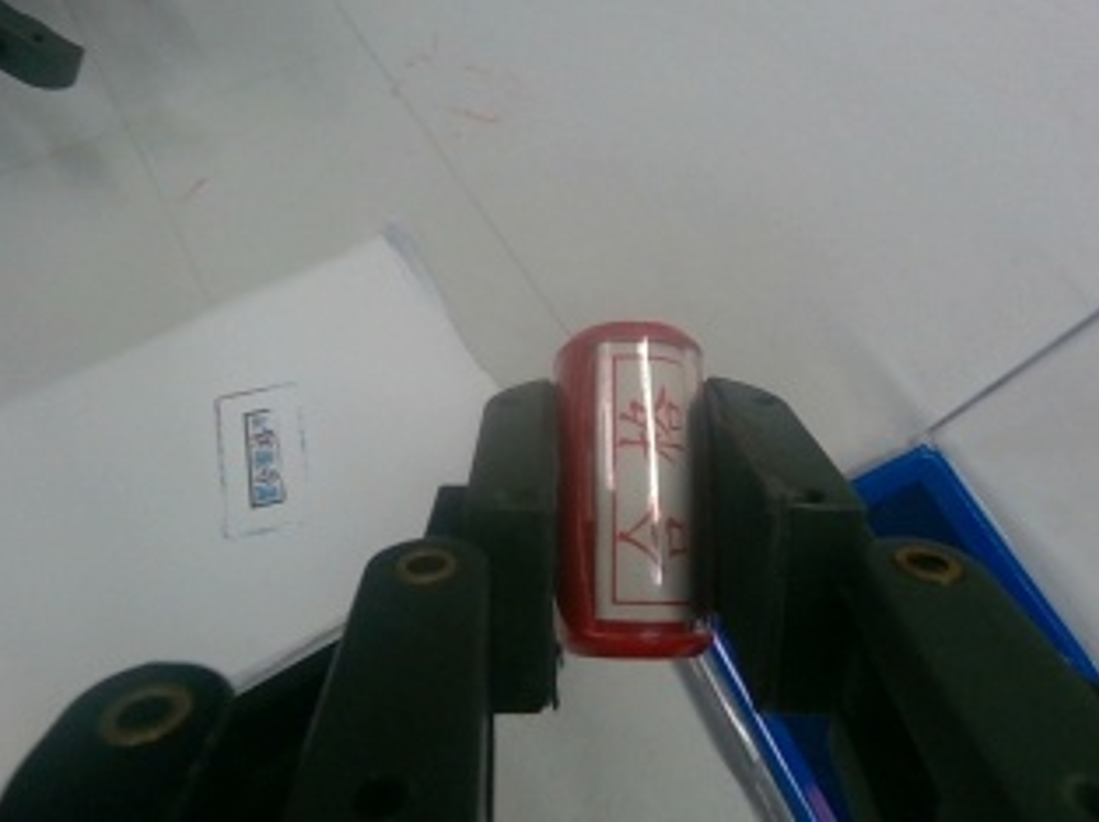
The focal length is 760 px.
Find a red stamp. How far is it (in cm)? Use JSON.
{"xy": [624, 487], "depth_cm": 9.6}
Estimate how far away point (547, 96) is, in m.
0.281
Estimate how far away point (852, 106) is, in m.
0.282
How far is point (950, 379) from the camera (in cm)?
23.2
